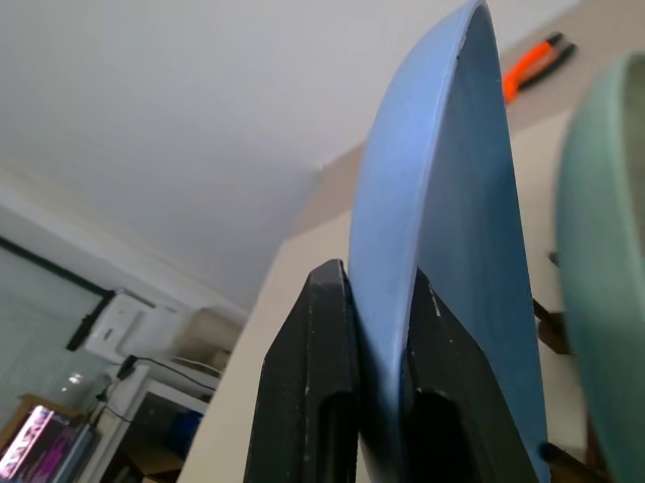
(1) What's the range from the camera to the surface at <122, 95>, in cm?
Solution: about 83.2 centimetres
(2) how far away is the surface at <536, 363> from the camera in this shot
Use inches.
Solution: about 6.9 inches
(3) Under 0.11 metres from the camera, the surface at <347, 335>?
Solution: yes
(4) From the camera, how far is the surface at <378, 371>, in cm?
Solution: about 6.3 centimetres
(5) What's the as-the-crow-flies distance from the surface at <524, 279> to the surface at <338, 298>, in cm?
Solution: about 14.6 centimetres
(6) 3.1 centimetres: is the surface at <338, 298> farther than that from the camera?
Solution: yes
